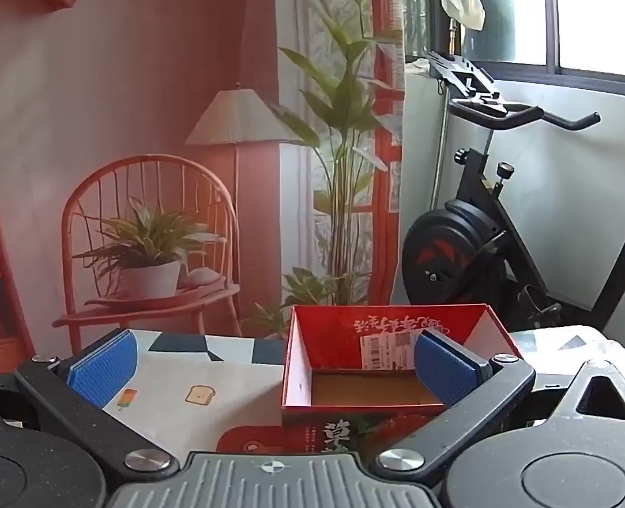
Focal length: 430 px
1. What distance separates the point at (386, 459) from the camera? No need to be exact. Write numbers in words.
six centimetres
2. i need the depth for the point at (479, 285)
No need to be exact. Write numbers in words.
one hundred thirty-four centimetres
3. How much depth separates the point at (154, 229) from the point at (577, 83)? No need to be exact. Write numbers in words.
twenty-nine centimetres
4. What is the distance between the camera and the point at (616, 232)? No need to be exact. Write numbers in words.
one hundred twelve centimetres
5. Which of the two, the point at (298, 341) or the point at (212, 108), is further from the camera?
the point at (212, 108)
